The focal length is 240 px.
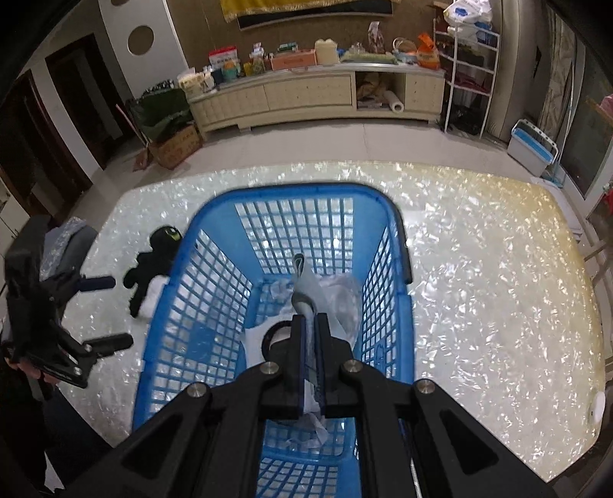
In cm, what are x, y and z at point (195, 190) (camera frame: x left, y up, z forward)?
(22.9, 14.3, 42.8)

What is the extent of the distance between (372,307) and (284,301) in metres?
0.108

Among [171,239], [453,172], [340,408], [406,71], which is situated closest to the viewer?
[340,408]

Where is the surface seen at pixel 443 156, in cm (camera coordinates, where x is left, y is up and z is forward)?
(-73.9, 56.3, 103.8)

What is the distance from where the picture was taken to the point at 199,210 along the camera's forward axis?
189 millimetres

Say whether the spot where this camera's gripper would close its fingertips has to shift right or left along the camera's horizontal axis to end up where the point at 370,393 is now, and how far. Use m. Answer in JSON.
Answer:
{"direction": "right", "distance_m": 0.018}

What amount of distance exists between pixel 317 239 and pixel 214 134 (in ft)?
5.766

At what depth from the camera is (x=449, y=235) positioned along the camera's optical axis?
11.26 inches

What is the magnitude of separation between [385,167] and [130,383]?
542mm

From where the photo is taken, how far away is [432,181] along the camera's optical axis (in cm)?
34.7

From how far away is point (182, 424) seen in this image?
4.7 centimetres

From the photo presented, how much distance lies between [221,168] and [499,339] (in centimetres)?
140.6

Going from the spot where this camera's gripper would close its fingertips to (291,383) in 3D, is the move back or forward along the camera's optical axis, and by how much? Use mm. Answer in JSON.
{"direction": "back", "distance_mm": 57}

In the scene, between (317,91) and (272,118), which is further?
(272,118)

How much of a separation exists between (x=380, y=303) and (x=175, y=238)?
28.8 centimetres

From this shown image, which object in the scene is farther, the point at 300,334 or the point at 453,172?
the point at 453,172

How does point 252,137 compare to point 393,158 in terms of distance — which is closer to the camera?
point 393,158

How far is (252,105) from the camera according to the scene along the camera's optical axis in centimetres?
124.9

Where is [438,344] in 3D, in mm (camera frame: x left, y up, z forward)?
(-142, -92, 214)

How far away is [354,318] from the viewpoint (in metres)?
0.226

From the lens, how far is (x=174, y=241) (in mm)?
302

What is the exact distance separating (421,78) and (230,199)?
1.477 meters

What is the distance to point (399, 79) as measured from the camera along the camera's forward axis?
1089 mm

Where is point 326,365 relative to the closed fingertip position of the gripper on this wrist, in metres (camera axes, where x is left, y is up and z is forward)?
(-0.006, -0.002, -0.049)

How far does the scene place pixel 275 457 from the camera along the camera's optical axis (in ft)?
0.558

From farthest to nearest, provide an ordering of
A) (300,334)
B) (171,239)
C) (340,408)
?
(171,239) → (300,334) → (340,408)

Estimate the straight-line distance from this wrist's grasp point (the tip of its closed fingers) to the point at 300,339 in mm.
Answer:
37
